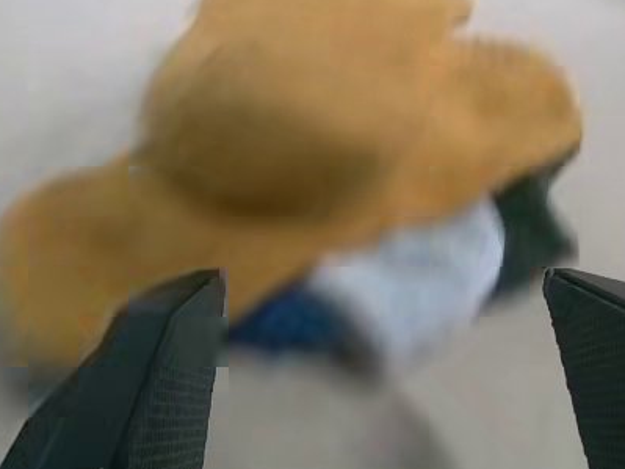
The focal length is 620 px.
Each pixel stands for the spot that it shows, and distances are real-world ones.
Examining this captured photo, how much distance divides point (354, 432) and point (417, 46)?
0.391 feet

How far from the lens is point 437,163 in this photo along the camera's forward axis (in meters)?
0.163

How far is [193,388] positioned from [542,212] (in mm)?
118

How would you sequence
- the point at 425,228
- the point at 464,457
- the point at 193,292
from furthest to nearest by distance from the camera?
the point at 425,228 → the point at 464,457 → the point at 193,292

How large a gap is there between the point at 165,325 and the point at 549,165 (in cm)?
13.7

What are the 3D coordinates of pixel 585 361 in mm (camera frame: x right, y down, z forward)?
(41, 19, 90)

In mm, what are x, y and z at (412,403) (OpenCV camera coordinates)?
(23, 39, 140)

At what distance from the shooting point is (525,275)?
15.7 cm

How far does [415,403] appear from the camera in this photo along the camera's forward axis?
14.0cm

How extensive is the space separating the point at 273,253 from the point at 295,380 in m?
0.031

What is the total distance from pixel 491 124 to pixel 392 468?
0.332ft

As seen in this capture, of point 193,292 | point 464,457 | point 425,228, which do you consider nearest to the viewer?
point 193,292

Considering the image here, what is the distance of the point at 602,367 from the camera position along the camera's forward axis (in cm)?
8.3

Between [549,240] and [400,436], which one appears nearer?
[400,436]

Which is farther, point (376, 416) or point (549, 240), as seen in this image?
point (549, 240)

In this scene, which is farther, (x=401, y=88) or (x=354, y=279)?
(x=401, y=88)

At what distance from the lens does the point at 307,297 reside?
14.2cm

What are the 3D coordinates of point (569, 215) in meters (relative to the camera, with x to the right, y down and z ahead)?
(0.077, -0.005, 0.182)

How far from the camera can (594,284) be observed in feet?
0.293

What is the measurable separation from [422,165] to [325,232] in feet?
0.113

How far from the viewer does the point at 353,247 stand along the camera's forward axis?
147 millimetres

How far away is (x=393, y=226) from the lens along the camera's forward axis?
15.0 centimetres

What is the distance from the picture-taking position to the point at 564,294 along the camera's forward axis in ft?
0.324
